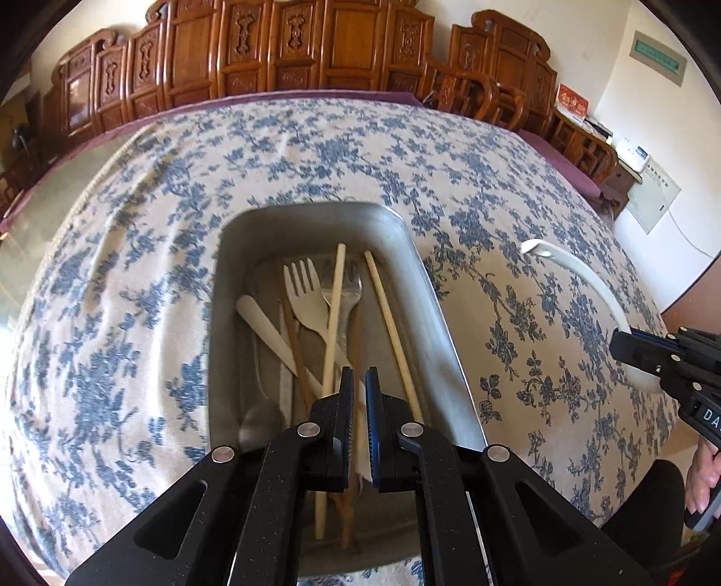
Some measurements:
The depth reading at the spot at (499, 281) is 240 millimeters.
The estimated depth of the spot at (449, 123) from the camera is 494 millimeters.
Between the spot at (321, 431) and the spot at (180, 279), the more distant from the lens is the spot at (180, 279).
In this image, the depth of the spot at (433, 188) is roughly 311 millimeters.
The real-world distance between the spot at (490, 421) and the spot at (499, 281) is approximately 134 millimeters.
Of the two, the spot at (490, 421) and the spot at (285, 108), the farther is the spot at (285, 108).
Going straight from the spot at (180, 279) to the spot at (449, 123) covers 597 millimeters.
